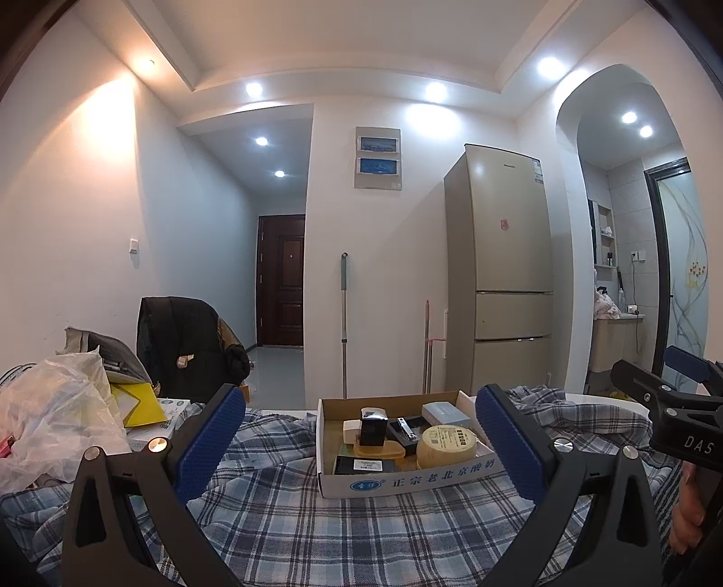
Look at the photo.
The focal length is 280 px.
Question: Say the depth of the fridge near <502, 271>.
A: 66.6 cm
B: 128.8 cm
C: 17.8 cm
D: 34.4 cm
Answer: B

Question: What depth would a depth sensor at the camera report for the surface at <414, 465>?
A: 17.3 cm
B: 29.9 cm
C: 51.5 cm
Answer: B

Question: From the camera, how far is the dark jacket near <181, 348>?
A: 230.9 cm
B: 121.1 cm
Answer: B

Question: From the shallow cardboard box near <407, 481>, how far is the pale blue case near <445, 414>?
A: 14.1 cm
B: 7.8 cm
Answer: A

Question: Can you tell how far the black flat box near <359, 464> is from the camera?
A: 49.3 cm
B: 26.7 cm
C: 91.1 cm
D: 168.3 cm
Answer: B

